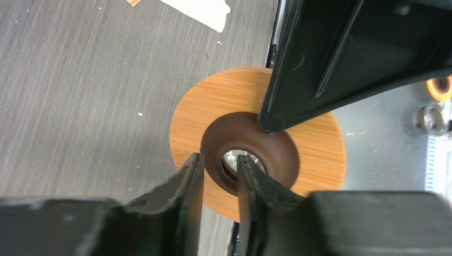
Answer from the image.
For the next grasp on the dark brown collar at pixel (x=282, y=154), shift left or shift right?
(a) left
(b) right
b
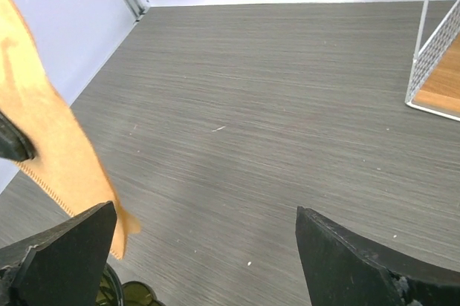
For the next grasp on the filter at pixel (x=41, y=140), shift left or shift right?
(a) left
(b) right
a
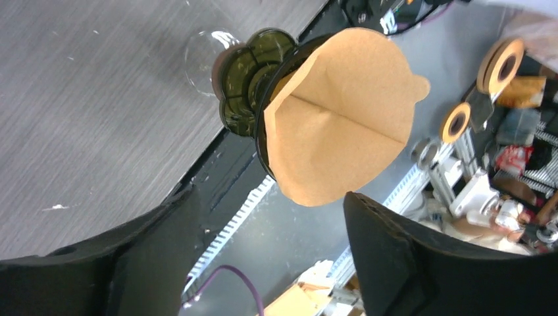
For the next grasp on the dripper at pixel (x=243, y=79), shift left or shift right?
(a) left
(b) right
a
